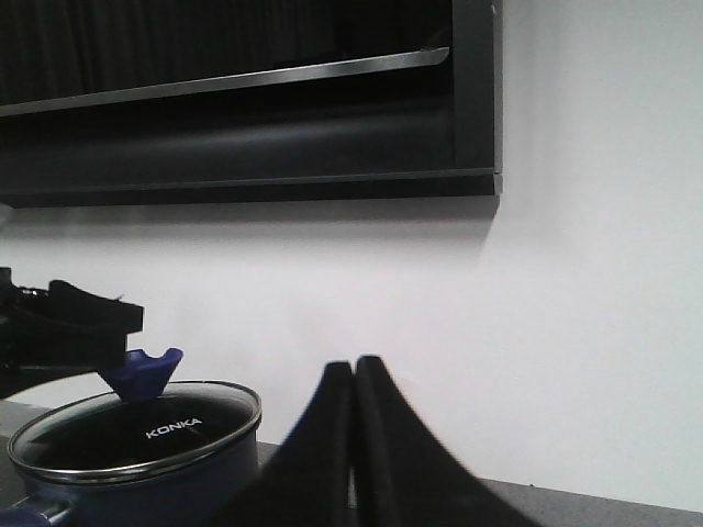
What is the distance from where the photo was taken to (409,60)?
19.30 inches

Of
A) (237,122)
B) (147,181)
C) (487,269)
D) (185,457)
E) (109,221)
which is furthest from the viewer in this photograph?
(109,221)

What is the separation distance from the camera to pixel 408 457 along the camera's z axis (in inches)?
2.96

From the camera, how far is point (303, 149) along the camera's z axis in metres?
0.574

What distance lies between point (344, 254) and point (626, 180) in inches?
11.66

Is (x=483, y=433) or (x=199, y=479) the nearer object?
(x=199, y=479)

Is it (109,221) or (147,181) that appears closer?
(147,181)

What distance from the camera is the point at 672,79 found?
47.3cm

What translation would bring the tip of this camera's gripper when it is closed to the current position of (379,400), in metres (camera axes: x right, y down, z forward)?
(0.003, -0.007, -0.025)

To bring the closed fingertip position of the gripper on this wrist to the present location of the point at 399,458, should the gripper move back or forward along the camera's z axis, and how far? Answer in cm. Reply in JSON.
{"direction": "back", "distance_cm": 4.2}

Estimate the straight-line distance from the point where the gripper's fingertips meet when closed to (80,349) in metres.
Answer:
0.287

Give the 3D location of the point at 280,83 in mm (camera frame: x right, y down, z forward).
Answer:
(-77, -172, 553)

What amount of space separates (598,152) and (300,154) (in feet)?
0.963

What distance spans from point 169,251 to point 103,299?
0.301m

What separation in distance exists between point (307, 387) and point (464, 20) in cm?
44.1

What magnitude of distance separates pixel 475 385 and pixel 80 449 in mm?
382

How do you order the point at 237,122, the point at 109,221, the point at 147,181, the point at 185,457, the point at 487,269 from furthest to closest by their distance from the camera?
the point at 109,221 > the point at 147,181 > the point at 237,122 > the point at 487,269 > the point at 185,457

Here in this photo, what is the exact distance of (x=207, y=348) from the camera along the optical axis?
0.710 m

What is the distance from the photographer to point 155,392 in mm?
397

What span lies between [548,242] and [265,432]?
420mm

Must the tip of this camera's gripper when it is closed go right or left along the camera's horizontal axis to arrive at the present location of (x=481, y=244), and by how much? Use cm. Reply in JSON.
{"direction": "right", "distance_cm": 13.0}

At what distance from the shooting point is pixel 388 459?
0.244 feet

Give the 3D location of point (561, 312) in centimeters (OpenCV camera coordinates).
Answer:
(20.4, 6.0, 53.4)

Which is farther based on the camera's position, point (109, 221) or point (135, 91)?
point (109, 221)

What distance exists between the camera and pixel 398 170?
1.730ft

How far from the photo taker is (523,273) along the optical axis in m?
0.544

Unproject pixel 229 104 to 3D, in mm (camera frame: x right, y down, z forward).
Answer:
(-144, -167, 612)
